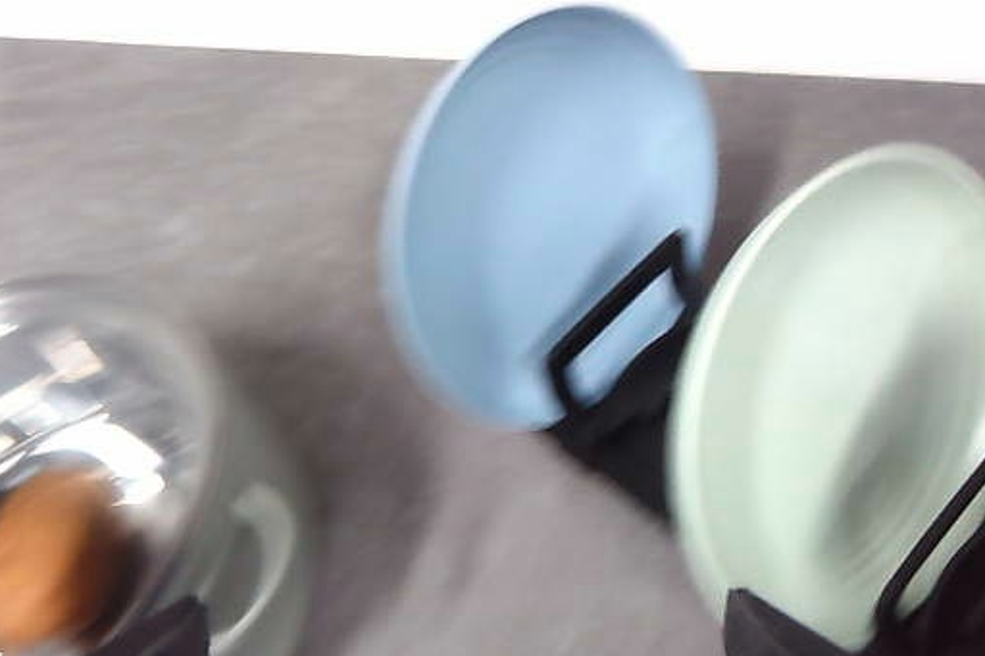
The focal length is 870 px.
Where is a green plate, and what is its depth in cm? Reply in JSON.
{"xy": [858, 362], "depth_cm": 36.9}
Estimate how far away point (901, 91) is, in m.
0.56
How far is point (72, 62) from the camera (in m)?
0.81
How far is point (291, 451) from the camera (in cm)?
51.9
